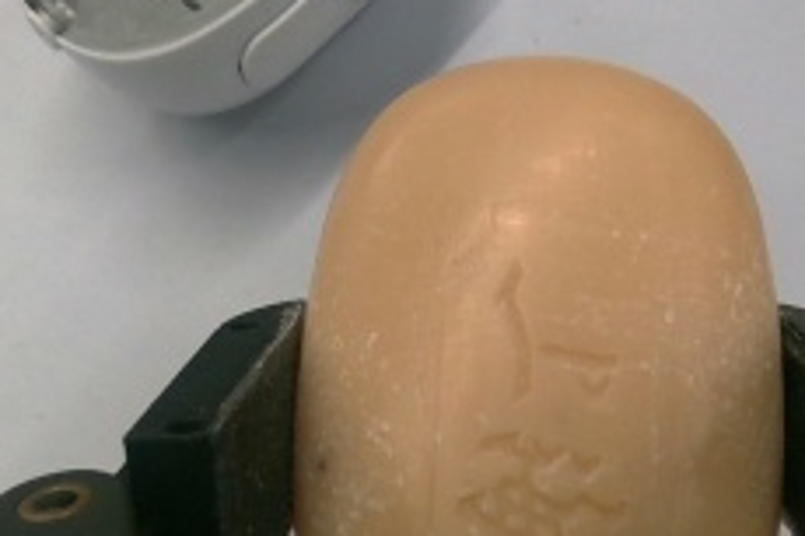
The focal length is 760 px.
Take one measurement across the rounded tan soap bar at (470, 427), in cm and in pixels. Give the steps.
Physical size ≈ 5.8 cm
Opposite edges: (299, 427), (778, 427)
Apparent size = 778 − 299 = 479 px
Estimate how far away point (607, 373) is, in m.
0.082
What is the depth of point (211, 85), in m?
0.186
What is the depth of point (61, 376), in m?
0.211
